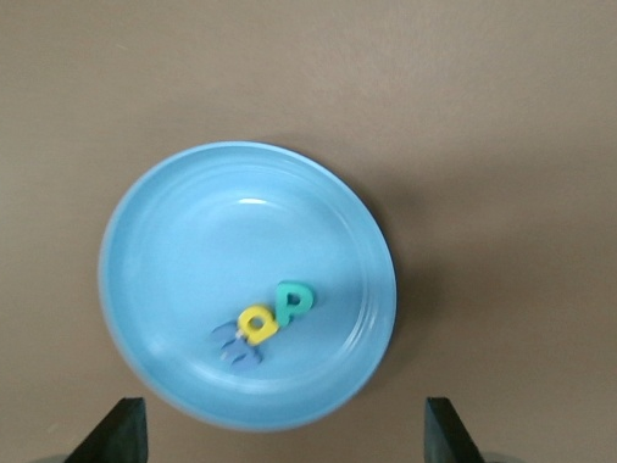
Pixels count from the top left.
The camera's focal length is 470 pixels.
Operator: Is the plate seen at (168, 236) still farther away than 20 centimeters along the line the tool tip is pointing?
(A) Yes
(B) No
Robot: (B)
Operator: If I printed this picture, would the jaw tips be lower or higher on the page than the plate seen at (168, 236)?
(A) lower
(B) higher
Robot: (A)
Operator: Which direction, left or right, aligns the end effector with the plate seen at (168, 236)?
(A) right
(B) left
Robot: (B)
